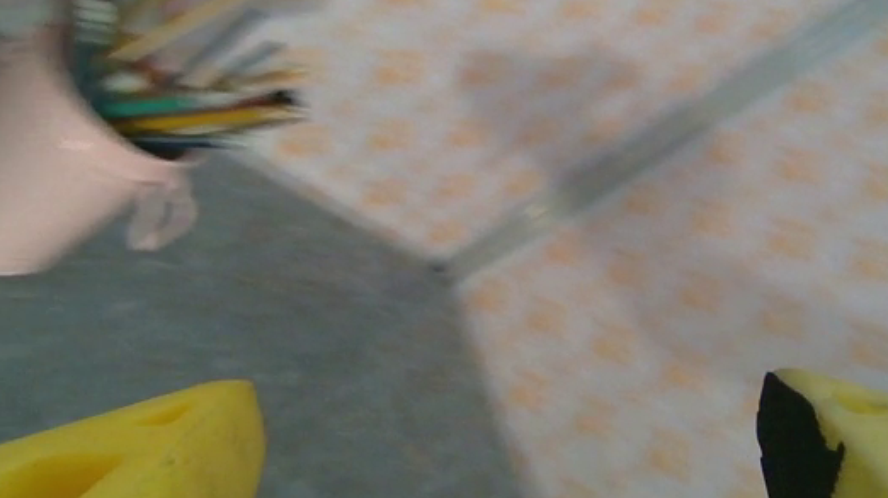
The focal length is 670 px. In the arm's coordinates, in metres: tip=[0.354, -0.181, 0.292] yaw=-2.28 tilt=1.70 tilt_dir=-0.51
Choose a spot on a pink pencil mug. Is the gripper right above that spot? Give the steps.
Pink pencil mug: at (39, 192)
Where the gripper would land: below the picture
Offset right in the picture ≈ -0.105 m
Offset up in the picture ≈ 0.219 m
Picture right, in the arm's axes = (cos(yaw), sin(yaw)) = (cos(-2.28), sin(-2.28)) = (-0.651, -0.759)
Picture up, in the arm's axes = (-sin(yaw), cos(yaw)) = (0.759, -0.651)
Move = offset right · picture right + offset up · picture up = -0.105 · (-0.651, -0.759) + 0.219 · (0.759, -0.651) = (0.235, -0.063) m
Goal = tip + move = (0.354, -0.181) + (0.235, -0.063) = (0.589, -0.244) m
Distance to move = √(0.235² + (-0.063)²) = 0.243 m
Lined up (within 0.02 m)? 0.243 ≥ 0.02, so no
